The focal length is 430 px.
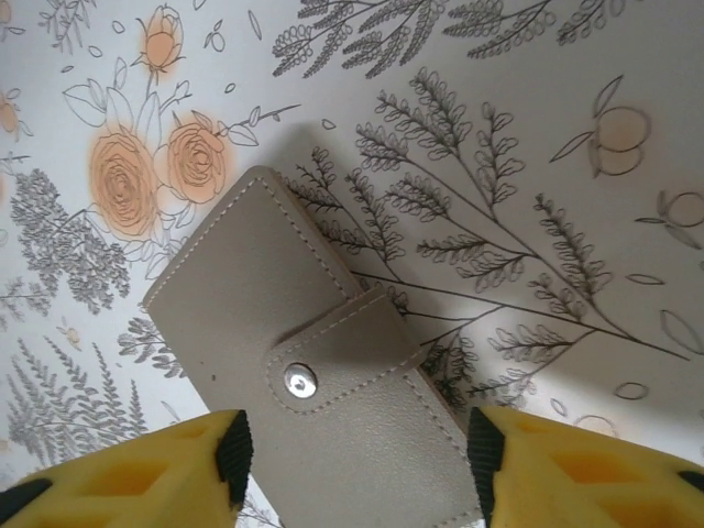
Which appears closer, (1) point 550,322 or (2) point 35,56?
(1) point 550,322

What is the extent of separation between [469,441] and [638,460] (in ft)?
0.116

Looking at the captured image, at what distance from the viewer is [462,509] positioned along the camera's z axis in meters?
0.106

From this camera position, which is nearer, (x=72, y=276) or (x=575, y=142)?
(x=575, y=142)

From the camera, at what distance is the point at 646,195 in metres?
0.086

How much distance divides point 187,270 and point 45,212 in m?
0.112

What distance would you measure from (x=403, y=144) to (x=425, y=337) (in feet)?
0.168

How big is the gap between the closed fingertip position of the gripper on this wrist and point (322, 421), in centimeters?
2.5

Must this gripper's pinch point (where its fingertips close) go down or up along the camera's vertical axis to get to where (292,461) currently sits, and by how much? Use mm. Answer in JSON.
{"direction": "down", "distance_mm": 22}

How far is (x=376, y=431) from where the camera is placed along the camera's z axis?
110mm

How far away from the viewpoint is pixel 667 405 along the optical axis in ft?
0.306

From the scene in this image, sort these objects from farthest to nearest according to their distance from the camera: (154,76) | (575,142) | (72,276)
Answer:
(72,276)
(154,76)
(575,142)

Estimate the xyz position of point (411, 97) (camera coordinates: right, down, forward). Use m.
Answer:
(0.014, -0.040, 0.104)

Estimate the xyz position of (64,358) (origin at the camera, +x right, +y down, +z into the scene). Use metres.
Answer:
(-0.147, 0.048, 0.215)

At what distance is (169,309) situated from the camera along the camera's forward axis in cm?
13.8

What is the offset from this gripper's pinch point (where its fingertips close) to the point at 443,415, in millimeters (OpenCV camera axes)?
(20, 1, 9)

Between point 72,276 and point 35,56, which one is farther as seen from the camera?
point 72,276

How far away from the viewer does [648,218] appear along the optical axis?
87 millimetres

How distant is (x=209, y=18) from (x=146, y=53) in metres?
0.030

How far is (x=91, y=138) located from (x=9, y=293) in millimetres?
122

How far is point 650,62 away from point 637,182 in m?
0.023

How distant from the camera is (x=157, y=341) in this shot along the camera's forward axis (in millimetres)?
175

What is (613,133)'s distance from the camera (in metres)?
0.086

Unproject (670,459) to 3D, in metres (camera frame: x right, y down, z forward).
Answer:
(0.049, 0.030, 0.066)

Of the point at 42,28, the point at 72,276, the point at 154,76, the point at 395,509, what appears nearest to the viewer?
the point at 395,509

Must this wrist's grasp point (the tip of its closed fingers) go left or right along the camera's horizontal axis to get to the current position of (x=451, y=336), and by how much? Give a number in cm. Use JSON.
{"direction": "right", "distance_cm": 2.4}

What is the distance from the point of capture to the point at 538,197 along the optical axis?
0.096m
